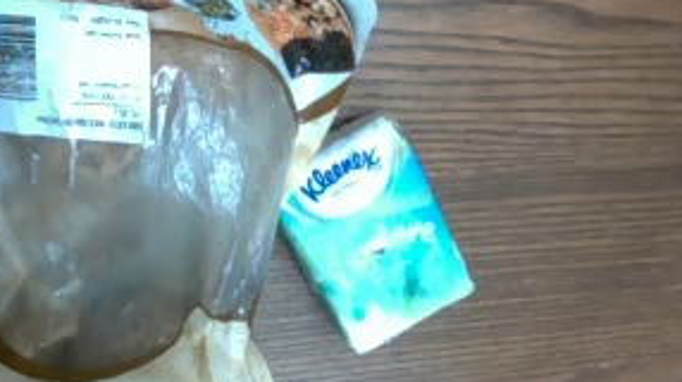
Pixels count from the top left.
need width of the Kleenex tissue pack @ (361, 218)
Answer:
52 millimetres.
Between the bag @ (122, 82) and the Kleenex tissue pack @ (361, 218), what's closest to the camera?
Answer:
The bag.
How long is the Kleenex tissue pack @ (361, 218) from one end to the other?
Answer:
74 millimetres.
